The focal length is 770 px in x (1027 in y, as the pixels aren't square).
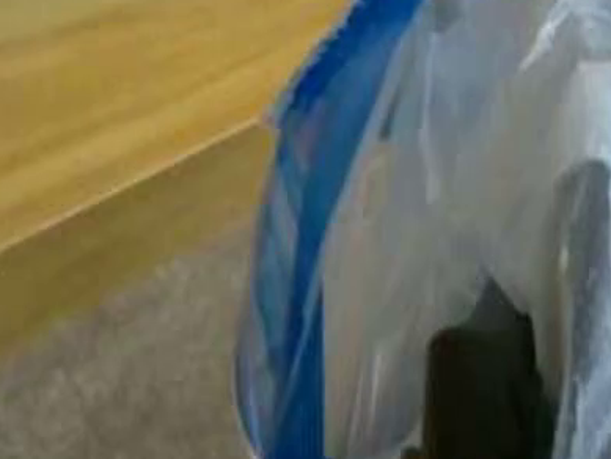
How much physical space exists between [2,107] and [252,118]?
0.112 meters

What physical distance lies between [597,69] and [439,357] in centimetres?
4.8

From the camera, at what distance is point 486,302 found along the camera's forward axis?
0.445 ft

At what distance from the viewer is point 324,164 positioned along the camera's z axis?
0.182 meters

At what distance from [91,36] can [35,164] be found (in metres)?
0.060

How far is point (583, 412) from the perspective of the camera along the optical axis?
104mm

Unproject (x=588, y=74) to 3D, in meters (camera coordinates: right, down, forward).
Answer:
(0.049, -0.021, 0.130)

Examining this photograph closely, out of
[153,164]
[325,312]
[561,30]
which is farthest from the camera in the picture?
[153,164]

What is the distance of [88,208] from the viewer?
347mm

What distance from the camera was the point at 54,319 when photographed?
0.403 m

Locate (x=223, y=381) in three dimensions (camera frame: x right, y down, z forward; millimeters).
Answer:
(-45, 66, 456)

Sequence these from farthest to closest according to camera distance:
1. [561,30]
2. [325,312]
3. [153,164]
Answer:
[153,164] > [325,312] > [561,30]

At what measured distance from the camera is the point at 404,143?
16.5 centimetres

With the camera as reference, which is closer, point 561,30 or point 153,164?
point 561,30

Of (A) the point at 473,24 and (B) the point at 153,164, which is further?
(B) the point at 153,164

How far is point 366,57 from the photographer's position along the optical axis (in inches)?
7.11

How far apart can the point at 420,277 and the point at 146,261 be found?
0.293m

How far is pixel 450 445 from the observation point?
4.36 inches

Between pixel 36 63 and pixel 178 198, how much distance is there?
76 millimetres

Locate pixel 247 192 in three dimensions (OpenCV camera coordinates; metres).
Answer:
(-0.030, -0.015, 0.451)

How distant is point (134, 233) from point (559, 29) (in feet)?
0.934

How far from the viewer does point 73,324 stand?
0.415 meters

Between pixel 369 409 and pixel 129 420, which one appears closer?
pixel 369 409
